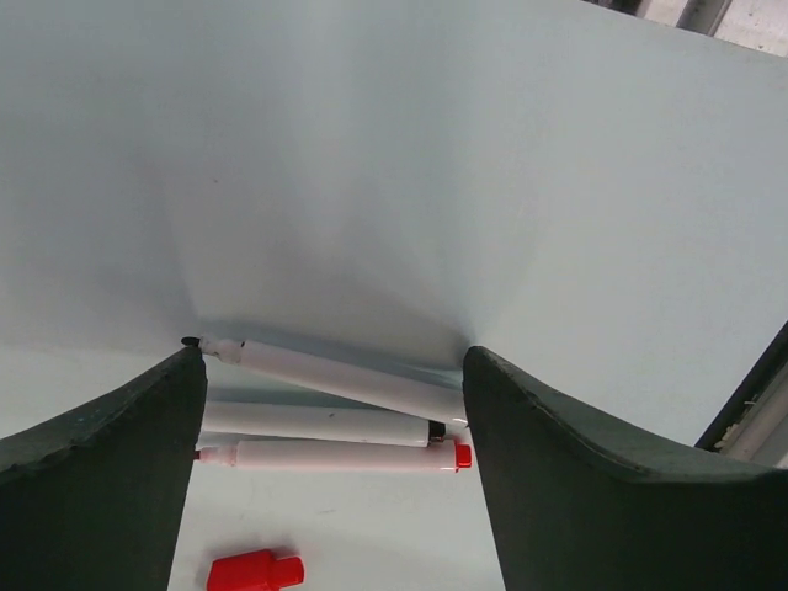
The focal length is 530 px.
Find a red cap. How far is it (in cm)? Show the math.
Pixel: (249, 565)
Edge pixels: (211, 570), (303, 570)
Size in the image = 303 - 211 = 92 px
Physical size ≈ 3.4 cm
Depth = focal length × physical size / size in the image = 530 × 3.4 / 92 = 19.6 cm
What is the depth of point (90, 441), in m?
0.084
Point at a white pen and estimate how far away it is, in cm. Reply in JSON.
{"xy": [420, 399], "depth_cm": 15.0}
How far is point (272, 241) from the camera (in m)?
0.140
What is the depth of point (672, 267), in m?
0.137
